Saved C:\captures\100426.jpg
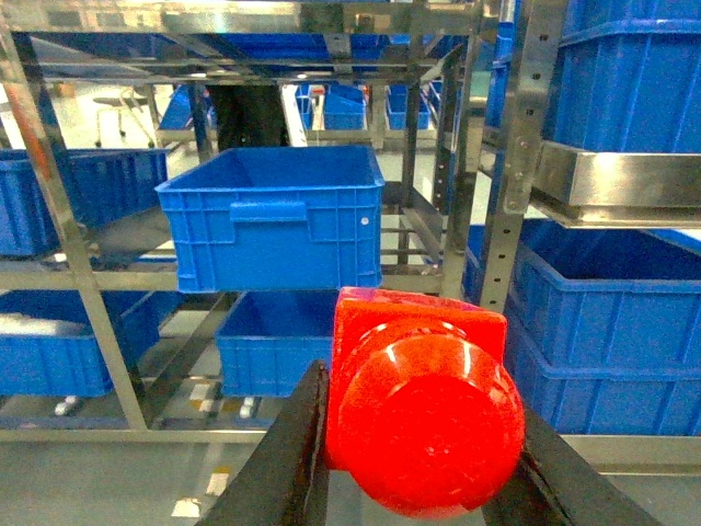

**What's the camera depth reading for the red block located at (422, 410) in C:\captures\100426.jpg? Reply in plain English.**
Roughly 2.5 inches.

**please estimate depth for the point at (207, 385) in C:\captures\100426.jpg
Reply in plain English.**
The point at (207, 385) in C:\captures\100426.jpg sits about 48.9 inches away.

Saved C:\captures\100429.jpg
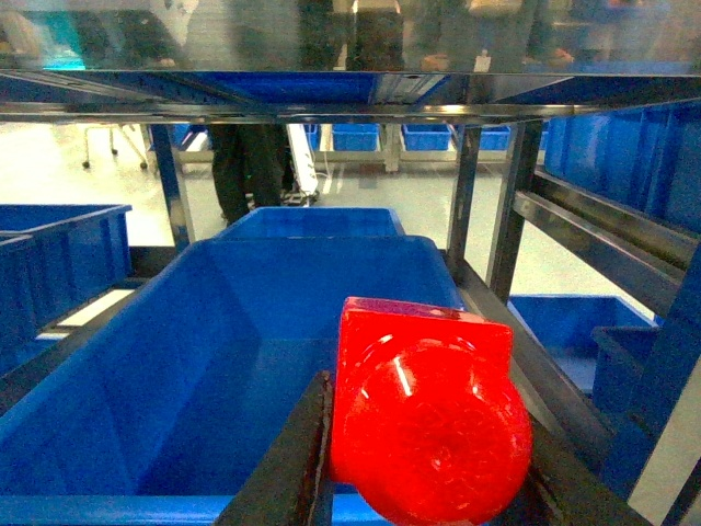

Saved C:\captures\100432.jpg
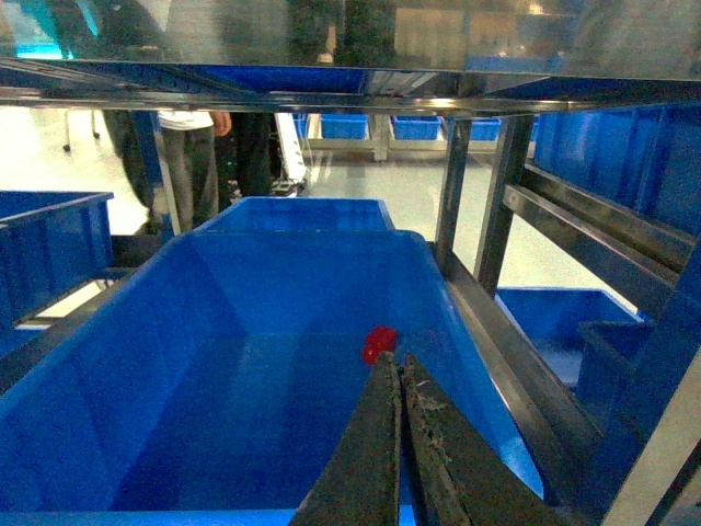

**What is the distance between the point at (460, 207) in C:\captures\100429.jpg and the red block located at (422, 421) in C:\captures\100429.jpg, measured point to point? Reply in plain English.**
Straight line: 41.1 inches.

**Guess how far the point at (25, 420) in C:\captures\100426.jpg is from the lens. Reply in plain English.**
Roughly 40.2 inches.

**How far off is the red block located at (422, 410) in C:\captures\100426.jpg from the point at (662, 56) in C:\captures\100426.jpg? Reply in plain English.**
~26.2 inches

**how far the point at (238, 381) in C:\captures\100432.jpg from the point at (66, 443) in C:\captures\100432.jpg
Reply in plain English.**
The distance is about 10.1 inches.

